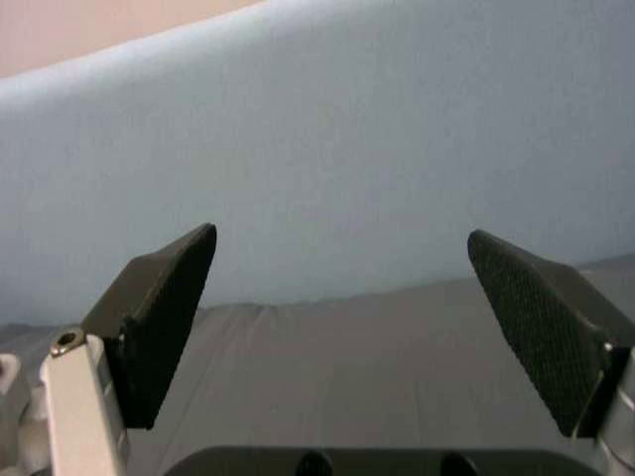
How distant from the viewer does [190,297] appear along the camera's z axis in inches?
4.17

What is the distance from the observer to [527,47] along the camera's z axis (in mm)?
409

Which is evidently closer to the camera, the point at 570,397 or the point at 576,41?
the point at 570,397

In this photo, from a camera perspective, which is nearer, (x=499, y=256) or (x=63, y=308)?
(x=499, y=256)

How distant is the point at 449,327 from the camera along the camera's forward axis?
16.68 inches

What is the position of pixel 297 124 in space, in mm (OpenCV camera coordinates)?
(-24, -127, 473)

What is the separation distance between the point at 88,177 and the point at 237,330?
324 mm

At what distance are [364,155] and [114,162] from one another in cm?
40.9

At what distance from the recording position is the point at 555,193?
46.5 cm

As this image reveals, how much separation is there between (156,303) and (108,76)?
519 mm

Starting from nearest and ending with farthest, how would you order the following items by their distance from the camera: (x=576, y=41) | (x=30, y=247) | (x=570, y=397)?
(x=570, y=397) → (x=576, y=41) → (x=30, y=247)

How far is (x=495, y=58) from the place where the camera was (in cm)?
41.6

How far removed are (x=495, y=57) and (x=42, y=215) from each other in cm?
76.5

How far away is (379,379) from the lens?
1.256 ft

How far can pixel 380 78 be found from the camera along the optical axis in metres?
0.439

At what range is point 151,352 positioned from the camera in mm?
86

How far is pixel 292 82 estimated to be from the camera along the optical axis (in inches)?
17.87

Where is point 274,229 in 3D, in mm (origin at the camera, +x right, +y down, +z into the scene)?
(-66, -13, 539)

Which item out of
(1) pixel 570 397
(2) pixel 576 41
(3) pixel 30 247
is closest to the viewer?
(1) pixel 570 397

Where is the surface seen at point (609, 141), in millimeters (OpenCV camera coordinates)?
(402, -101, 435)

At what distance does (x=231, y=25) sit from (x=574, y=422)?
1.565 ft

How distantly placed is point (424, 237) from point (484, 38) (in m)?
0.220

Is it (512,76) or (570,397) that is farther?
(512,76)
